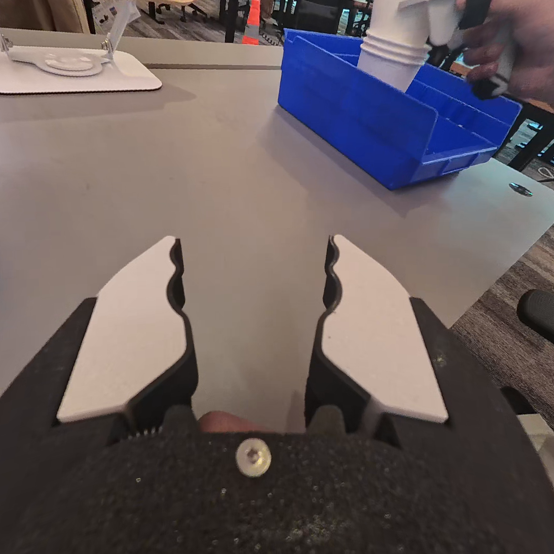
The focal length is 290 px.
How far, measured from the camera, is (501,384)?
1.141m

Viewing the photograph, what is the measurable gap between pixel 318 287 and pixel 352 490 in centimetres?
19.5

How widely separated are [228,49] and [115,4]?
1808 millimetres

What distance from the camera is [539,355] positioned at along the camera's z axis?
1284mm

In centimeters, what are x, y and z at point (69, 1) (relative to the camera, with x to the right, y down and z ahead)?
(-75.3, -99.6, 92.2)

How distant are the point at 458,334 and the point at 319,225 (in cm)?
121.1

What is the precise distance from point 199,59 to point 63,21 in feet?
3.022

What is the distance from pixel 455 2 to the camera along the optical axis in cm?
30.4

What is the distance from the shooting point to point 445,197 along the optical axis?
39.9 centimetres

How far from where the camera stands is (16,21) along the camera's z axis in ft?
3.101

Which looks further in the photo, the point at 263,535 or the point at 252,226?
the point at 252,226

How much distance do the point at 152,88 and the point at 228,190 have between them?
25.8 cm

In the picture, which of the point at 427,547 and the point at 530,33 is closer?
the point at 427,547

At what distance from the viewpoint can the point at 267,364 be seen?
0.619 feet

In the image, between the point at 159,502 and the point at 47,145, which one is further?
the point at 47,145

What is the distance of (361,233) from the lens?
11.90 inches

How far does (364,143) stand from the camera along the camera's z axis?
37.4cm

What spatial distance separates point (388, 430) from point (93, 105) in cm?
45.3

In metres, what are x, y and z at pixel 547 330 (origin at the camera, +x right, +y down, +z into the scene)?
(0.304, 0.058, 0.353)

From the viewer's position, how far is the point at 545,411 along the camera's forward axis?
111.8 cm

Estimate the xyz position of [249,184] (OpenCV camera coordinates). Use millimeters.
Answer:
(-31, -103, 310)
